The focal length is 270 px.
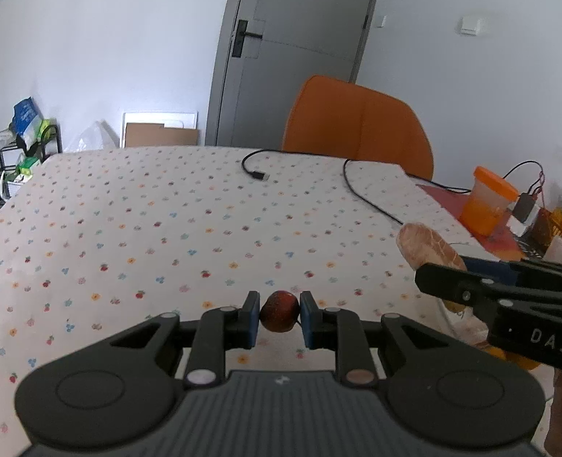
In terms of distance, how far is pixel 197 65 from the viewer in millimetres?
1316

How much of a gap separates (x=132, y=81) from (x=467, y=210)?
5.562 ft

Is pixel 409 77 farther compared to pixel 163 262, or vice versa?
pixel 409 77

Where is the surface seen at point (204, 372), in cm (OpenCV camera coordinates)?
(-2.0, 3.7, 6.1)

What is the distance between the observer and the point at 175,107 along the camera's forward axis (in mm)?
1427

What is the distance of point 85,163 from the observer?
0.335 metres

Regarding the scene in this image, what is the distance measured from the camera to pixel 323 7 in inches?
48.88

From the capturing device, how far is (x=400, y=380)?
0.176 feet

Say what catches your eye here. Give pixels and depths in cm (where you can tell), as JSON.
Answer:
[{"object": "tablecloth", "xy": [139, 227], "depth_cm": 24.5}, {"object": "orange-lidded cup", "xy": [488, 201], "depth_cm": 38.9}, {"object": "black cable", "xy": [373, 205]}, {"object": "orange chair", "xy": [357, 125], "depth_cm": 71.8}, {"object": "small dark red fruit", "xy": [279, 311], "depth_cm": 13.2}]

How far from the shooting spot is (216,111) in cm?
150.6

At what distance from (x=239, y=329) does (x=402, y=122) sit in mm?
822

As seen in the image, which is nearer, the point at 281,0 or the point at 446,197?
the point at 446,197

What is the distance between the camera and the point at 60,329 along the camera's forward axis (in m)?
0.136

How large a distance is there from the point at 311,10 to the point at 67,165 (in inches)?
63.66

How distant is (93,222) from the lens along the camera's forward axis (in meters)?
0.235

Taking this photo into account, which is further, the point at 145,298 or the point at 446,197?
the point at 446,197

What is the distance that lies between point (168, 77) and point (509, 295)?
170.5cm

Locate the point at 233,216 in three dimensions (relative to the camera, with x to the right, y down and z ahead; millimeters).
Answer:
(-51, -13, 290)
